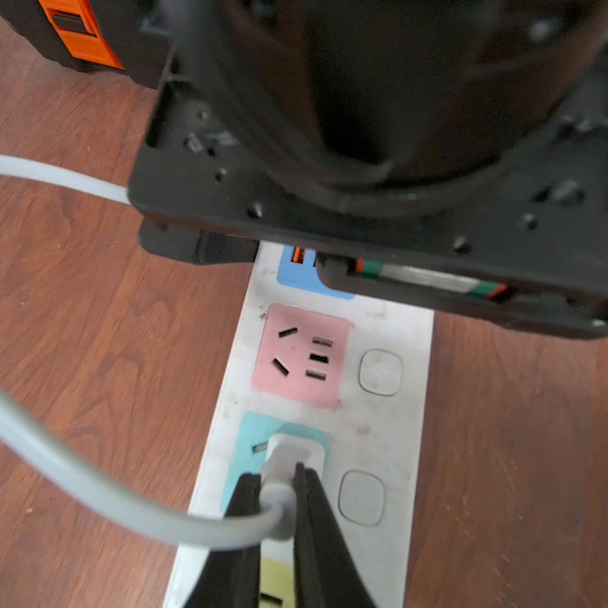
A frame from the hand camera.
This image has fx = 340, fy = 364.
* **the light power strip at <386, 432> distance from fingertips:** 4.9 centimetres
